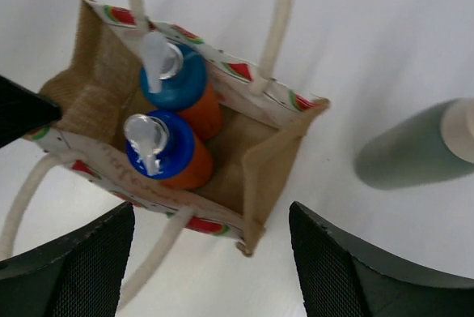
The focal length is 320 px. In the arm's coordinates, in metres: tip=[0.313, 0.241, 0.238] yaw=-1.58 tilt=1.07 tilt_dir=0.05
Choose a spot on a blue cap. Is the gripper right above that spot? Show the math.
Blue cap: pixel (166, 149)
Where the gripper would land: (226, 215)
Gap right in the picture ≈ -0.041 m
Gap up in the picture ≈ 0.046 m
Picture right, in the arm's axes = (cos(yaw), sin(yaw)) = (cos(-1.58), sin(-1.58)) = (-0.009, -1.000)
Picture up, in the arm's axes = (-sin(yaw), cos(yaw)) = (1.000, -0.009)
Move = gap right × picture right + gap up × picture up = -0.041 × (-0.009, -1.000) + 0.046 × (1.000, -0.009) = (0.046, 0.041) m
New position = tip + move = (0.313, 0.241) + (0.046, 0.041) = (0.359, 0.282) m
Distance to move = √(0.046² + 0.041²) = 0.062 m
Lined up (within 0.02 m)? 0.062 ≥ 0.02, so no
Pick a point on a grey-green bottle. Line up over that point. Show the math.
Grey-green bottle: pixel (412, 157)
Where the gripper would land: (226, 215)
Gap right in the picture ≈ 0.146 m
Gap up in the picture ≈ 0.043 m
Picture right, in the arm's axes = (cos(yaw), sin(yaw)) = (cos(-1.58), sin(-1.58)) = (-0.009, -1.000)
Picture up, in the arm's axes = (-sin(yaw), cos(yaw)) = (1.000, -0.009)
Move = gap right × picture right + gap up × picture up = 0.146 × (-0.009, -1.000) + 0.043 × (1.000, -0.009) = (0.042, -0.146) m
New position = tip + move = (0.313, 0.241) + (0.042, -0.146) = (0.355, 0.095) m
Distance to move = √(0.042² + (-0.146)²) = 0.152 m
Lined up already (within 0.02 m)? 0.152 ≥ 0.02, so no
